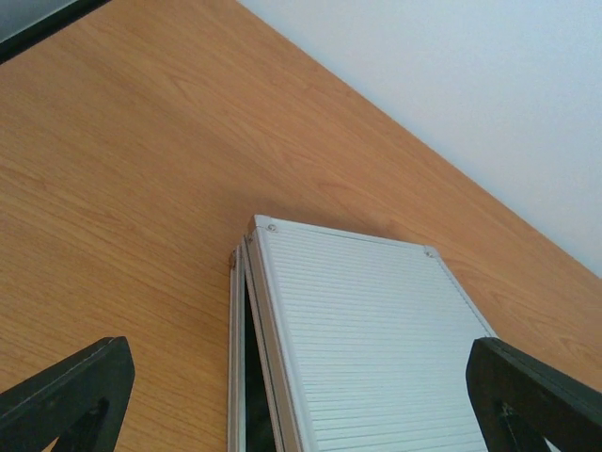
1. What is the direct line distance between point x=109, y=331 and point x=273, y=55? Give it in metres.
0.407 m.
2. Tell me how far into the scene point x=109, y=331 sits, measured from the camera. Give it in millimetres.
275 mm.
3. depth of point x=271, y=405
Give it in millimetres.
233 mm.
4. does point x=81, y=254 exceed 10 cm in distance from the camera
Yes.
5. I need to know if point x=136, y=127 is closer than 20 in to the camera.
Yes.
